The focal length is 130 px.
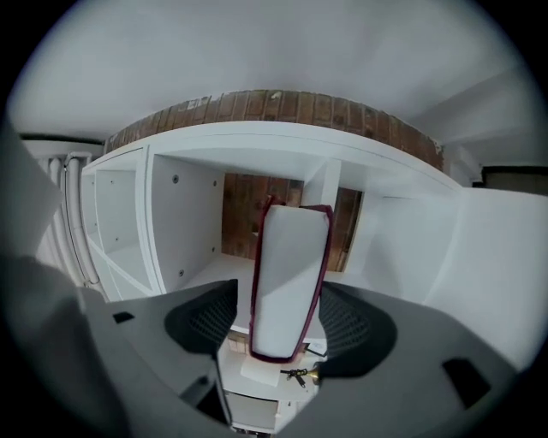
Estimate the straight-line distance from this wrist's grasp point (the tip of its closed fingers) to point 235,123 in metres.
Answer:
0.155

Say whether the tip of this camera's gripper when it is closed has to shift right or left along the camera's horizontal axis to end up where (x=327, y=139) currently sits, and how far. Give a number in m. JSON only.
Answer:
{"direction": "right", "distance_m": 0.056}

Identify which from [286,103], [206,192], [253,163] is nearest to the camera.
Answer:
[253,163]

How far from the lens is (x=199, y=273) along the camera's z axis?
0.283m

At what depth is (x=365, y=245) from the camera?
35.2 centimetres

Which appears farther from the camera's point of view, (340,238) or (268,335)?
(340,238)

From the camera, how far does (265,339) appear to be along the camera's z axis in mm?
91

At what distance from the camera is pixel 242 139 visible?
0.115 meters

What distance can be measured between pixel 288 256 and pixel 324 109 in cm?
50.9

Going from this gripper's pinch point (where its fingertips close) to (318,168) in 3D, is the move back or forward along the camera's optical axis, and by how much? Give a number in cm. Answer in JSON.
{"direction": "forward", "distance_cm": 4.8}

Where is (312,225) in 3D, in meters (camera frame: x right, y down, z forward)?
(0.025, 0.004, 0.089)

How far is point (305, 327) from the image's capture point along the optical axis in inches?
3.70

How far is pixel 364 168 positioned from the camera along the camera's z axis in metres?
0.122

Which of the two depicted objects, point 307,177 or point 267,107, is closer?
point 307,177

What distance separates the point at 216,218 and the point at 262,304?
316 mm

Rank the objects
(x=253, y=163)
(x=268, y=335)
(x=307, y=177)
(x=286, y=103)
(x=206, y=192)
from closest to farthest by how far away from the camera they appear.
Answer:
(x=268, y=335) → (x=253, y=163) → (x=307, y=177) → (x=206, y=192) → (x=286, y=103)

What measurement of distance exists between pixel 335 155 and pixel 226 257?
393 mm

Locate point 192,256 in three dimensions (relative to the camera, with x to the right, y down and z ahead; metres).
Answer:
(-0.190, 0.084, 0.256)

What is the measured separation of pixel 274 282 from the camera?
8.5 cm

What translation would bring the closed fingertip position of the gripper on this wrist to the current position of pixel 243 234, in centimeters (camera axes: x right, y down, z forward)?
(-11.3, 0.5, 36.0)

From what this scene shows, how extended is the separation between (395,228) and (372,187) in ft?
0.463

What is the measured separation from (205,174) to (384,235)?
48.7 centimetres

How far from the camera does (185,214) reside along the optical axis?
0.735 feet

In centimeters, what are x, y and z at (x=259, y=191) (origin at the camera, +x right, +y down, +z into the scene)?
(-5.5, -9.5, 42.8)

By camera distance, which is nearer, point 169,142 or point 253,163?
point 169,142

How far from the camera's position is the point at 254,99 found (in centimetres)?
36.8

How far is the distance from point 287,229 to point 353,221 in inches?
16.36
